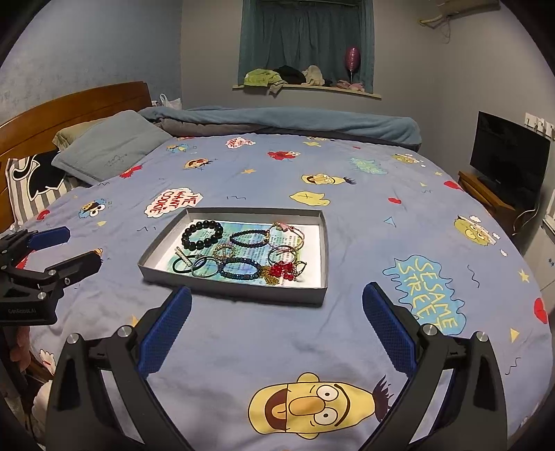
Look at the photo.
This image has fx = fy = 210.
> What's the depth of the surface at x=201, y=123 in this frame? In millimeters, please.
about 1164 mm
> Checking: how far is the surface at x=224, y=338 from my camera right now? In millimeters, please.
about 230 mm
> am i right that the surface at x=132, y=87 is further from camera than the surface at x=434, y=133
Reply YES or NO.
NO
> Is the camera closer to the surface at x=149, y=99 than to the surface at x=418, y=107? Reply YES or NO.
YES
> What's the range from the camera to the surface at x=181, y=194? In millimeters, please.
about 562 mm
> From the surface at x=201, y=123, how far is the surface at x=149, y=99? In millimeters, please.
about 879 mm
